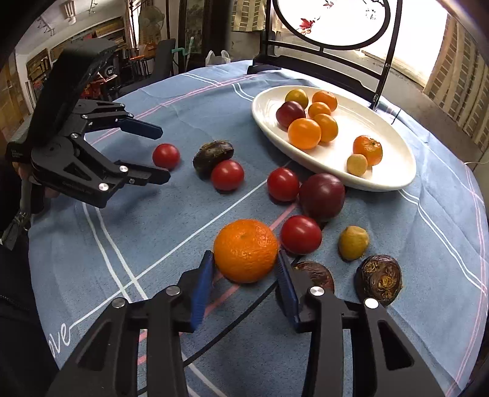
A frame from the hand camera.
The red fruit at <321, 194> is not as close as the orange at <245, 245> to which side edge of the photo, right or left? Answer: Left.
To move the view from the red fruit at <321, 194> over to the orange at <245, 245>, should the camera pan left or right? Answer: Left.
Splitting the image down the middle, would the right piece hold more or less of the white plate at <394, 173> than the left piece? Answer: More.
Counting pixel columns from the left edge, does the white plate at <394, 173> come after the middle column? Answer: Yes.
